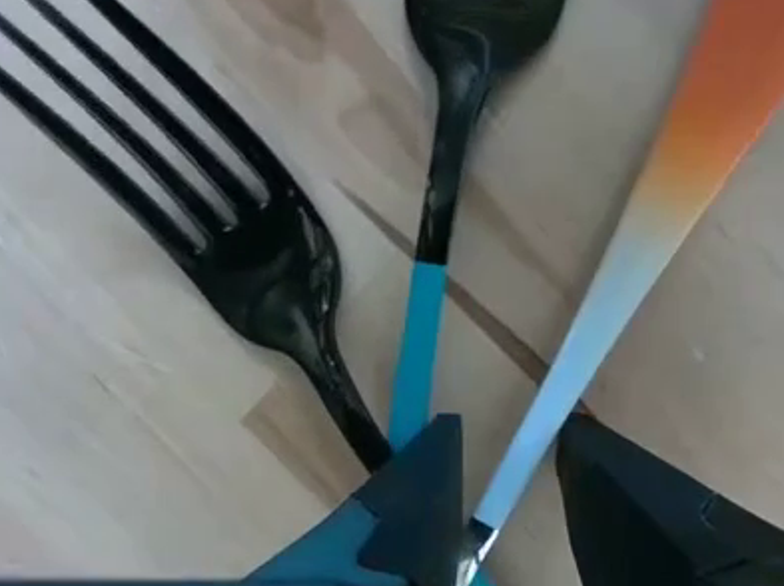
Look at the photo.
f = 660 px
Which side edge, left or right, would the orange-handled utensil at (739, 72) leave the frame through if it took the shortest horizontal path out? Answer: right
As the camera sees it, on which side, right or left, is the dark-tined fork at (172, 172) free to be touched without a sideways swipe also catching the orange-handled utensil at (739, 72)? Answer: left
Cropping in from just one edge, from which edge, top or bottom, would the orange-handled utensil at (739, 72) survive longer than the dark-tined fork at (172, 172)? Answer: bottom
